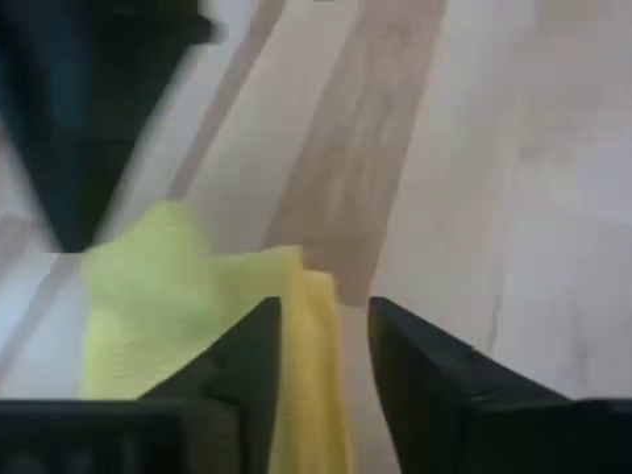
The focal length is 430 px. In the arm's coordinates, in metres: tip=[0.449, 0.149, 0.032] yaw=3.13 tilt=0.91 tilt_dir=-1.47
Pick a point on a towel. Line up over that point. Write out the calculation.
Towel: at (315, 383)
Spot straight below the gripper: (331, 356)
Offset right in the picture ≈ -0.006 m
Offset up in the picture ≈ -0.009 m
Picture right, in the arm's axes = (cos(yaw), sin(yaw)) = (cos(3.13), sin(3.13)) = (-1.000, 0.012)
Picture up, in the arm's axes = (-sin(yaw), cos(yaw)) = (-0.012, -1.000)
Move = offset right · picture right + offset up · picture up = -0.006 · (-1.000, 0.012) + (-0.009) · (-0.012, -1.000) = (0.006, 0.009) m
Goal = tip + move = (0.449, 0.149) + (0.006, 0.009) = (0.455, 0.158) m
Length of the move = √(0.006² + 0.009²) = 0.011 m
Already lined up (within 0.02 m)? 0.011 < 0.02, so yes
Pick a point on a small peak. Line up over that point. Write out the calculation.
Small peak: at (170, 231)
Spot straight below the gripper: (331, 356)
Offset right in the picture ≈ -0.064 m
Offset up in the picture ≈ 0.054 m
Picture right, in the arm's axes = (cos(yaw), sin(yaw)) = (cos(3.13), sin(3.13)) = (-1.000, 0.012)
Picture up, in the arm's axes = (-sin(yaw), cos(yaw)) = (-0.012, -1.000)
Move = offset right · picture right + offset up · picture up = -0.064 · (-1.000, 0.012) + 0.054 · (-0.012, -1.000) = (0.063, -0.055) m
Goal = tip + move = (0.449, 0.149) + (0.063, -0.055) = (0.512, 0.094) m
Length of the move = √(0.063² + (-0.055)²) = 0.084 m
Already lined up (within 0.02 m)? 0.084 ≥ 0.02, so no
